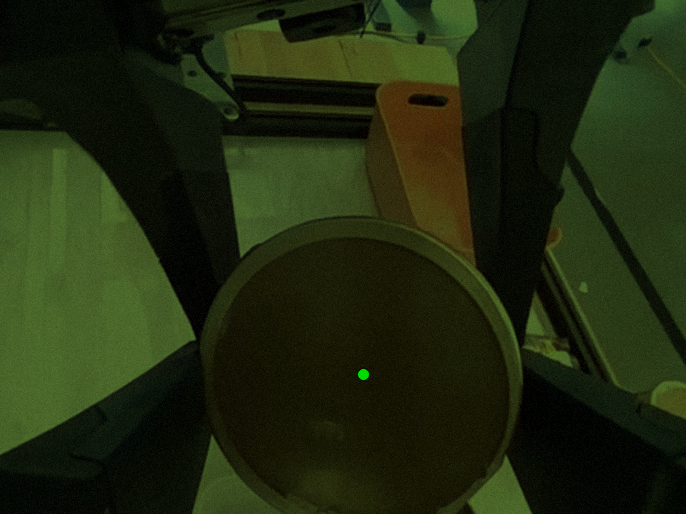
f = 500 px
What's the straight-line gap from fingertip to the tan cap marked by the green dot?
~1.5 centimeters
